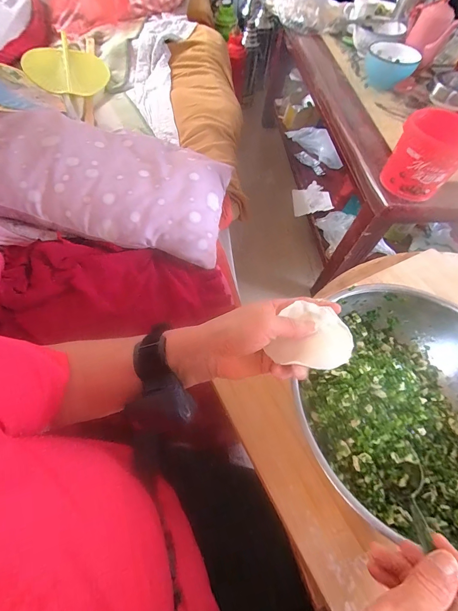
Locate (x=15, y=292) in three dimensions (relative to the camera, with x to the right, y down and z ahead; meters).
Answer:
(-0.396, -0.025, 0.533)

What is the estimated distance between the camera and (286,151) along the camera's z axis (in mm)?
1358

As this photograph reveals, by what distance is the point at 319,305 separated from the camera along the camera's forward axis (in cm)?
34.5

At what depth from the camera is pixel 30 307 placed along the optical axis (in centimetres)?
53.5

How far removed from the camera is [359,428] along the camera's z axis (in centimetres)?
36.0

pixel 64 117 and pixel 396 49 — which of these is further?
pixel 396 49

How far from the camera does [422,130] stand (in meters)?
0.61

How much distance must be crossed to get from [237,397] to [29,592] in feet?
0.89

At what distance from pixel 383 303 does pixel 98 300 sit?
0.49m

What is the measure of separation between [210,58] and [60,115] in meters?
0.60

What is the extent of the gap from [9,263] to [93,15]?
1162 millimetres

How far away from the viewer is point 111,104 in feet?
2.94

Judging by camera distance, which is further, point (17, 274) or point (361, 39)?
point (361, 39)

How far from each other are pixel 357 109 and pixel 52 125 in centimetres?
80.2

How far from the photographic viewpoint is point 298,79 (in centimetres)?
135.1

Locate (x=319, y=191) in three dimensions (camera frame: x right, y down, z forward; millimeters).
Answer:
(339, -441, 1195)

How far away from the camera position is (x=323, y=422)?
1.180ft

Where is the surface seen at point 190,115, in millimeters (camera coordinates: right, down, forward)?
(-119, -568, 875)

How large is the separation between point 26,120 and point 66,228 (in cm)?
33.5

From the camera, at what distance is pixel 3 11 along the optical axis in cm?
80.8

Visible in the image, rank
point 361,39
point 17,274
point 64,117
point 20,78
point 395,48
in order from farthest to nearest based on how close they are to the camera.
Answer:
point 361,39
point 395,48
point 20,78
point 64,117
point 17,274

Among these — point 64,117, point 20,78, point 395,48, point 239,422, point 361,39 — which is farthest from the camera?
point 361,39

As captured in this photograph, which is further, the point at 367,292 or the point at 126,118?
the point at 126,118
